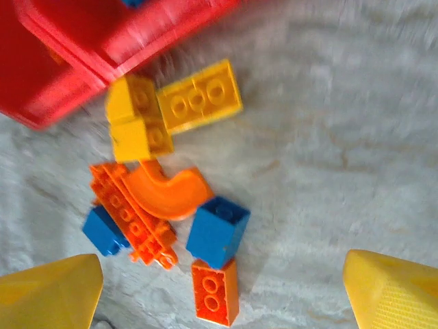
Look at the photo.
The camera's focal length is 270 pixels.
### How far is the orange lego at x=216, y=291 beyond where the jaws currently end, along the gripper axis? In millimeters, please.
about 78 mm

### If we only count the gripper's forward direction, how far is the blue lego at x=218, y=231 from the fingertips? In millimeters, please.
about 80 mm

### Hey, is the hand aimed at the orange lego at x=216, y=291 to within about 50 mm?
nope

